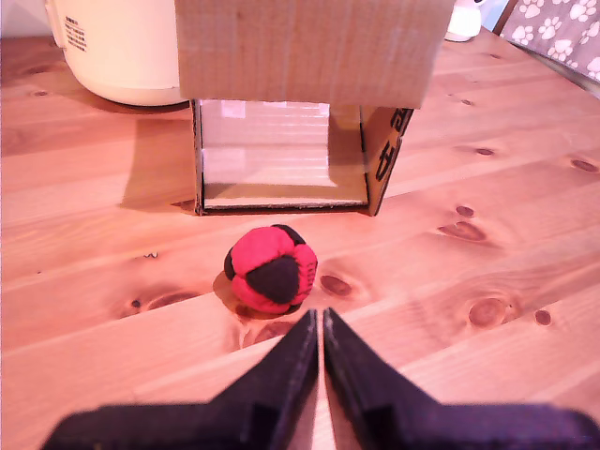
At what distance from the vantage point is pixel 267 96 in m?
0.26

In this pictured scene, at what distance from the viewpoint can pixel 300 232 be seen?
33.3 centimetres

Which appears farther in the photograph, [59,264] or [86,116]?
[86,116]

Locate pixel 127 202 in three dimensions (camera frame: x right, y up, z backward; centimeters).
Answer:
(-13.8, 2.0, -33.4)

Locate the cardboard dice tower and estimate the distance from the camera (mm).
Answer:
(301, 56), 248 mm

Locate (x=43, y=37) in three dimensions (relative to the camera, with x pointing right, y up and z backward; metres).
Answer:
(-0.310, 0.228, -0.506)

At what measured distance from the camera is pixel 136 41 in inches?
14.41

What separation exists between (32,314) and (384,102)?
0.847ft

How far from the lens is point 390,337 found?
0.28 meters

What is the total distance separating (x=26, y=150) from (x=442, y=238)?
1.178ft

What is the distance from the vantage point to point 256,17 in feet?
0.75

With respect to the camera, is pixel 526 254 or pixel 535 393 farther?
pixel 526 254

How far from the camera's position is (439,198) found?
15.17 inches

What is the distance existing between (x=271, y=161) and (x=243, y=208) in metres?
0.04

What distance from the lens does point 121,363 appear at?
24.6 cm

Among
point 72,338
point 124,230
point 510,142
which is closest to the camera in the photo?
point 72,338

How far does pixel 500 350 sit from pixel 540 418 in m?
0.26

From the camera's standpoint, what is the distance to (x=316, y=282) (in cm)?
30.2
